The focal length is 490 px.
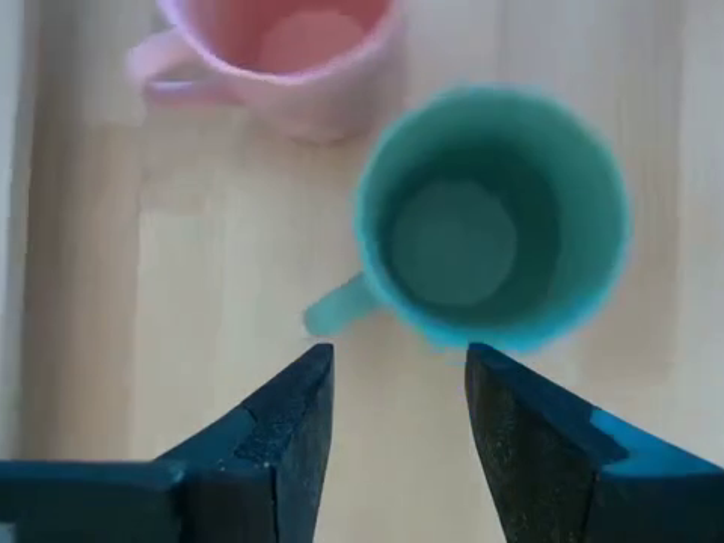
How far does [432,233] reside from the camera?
0.821 feet

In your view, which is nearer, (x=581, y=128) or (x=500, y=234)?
(x=581, y=128)

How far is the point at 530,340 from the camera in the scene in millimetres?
156

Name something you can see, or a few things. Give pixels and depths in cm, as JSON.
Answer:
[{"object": "green mug", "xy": [492, 219], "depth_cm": 24.9}]

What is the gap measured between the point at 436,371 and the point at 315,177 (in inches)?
4.67

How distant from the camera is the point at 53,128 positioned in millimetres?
262

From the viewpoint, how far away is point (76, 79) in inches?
10.35

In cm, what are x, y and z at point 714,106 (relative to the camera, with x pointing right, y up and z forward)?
(18.0, 8.4, 25.1)

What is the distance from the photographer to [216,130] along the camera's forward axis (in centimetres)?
25.9

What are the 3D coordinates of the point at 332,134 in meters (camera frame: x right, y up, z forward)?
(-0.015, 0.069, 0.248)

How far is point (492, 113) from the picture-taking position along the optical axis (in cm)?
17.8

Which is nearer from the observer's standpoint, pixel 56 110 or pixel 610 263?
pixel 610 263

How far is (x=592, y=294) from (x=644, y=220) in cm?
12.0

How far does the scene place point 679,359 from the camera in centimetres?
24.7

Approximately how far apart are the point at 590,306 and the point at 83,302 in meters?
0.24

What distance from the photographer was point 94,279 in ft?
0.85

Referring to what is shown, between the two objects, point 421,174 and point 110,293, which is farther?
point 110,293

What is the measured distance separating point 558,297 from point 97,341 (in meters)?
0.23
